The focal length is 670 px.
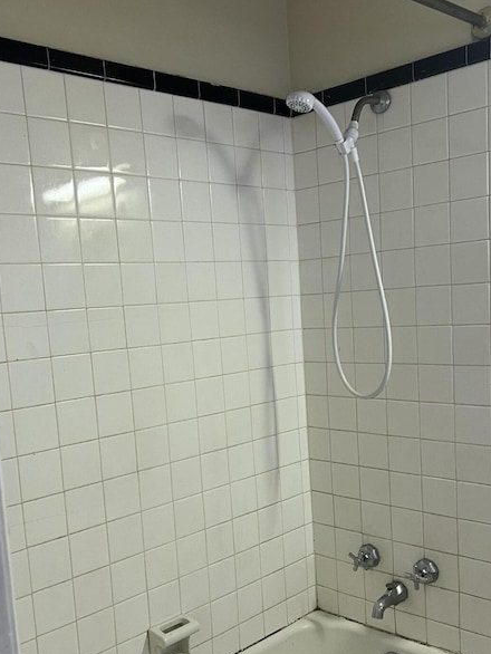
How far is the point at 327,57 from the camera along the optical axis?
2.19 metres

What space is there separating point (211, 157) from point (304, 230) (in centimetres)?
42

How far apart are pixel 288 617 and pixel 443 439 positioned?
82 cm

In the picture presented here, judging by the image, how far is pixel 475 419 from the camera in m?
1.88

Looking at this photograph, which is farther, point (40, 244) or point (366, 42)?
point (366, 42)

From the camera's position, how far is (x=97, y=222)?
175 cm

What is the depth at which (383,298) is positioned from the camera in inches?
76.3

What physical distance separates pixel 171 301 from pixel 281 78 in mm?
880

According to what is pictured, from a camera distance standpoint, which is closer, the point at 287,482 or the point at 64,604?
the point at 64,604

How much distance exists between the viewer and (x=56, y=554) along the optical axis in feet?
5.39

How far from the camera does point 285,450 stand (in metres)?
2.23

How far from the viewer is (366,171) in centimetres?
209

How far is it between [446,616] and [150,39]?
186 centimetres

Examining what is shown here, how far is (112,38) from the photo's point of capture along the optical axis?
182cm

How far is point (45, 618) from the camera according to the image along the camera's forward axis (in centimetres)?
162

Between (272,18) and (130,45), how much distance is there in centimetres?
59

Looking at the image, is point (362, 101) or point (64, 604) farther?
point (362, 101)

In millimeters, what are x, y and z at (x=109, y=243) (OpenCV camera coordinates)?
(-352, -213, 1771)

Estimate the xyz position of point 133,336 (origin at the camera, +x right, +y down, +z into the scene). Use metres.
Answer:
(-0.30, 0.03, 1.81)

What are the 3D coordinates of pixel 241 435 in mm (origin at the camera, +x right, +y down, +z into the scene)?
(-12, 342, 2090)

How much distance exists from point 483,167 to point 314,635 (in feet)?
5.07
